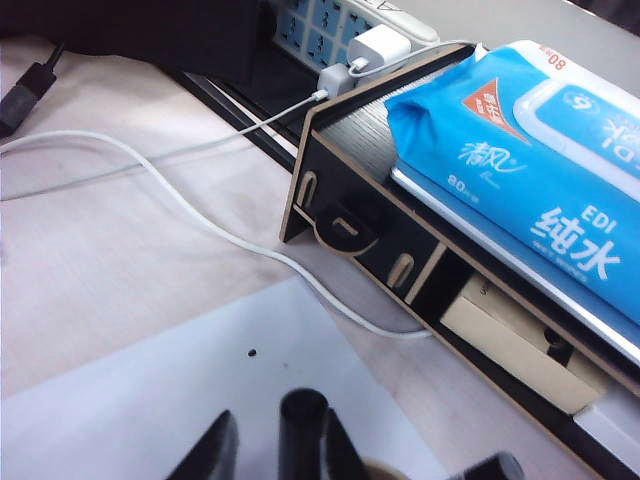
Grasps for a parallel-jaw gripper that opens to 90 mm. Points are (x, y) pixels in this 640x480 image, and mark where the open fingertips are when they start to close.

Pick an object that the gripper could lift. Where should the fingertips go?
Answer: [[99, 169], [127, 136]]

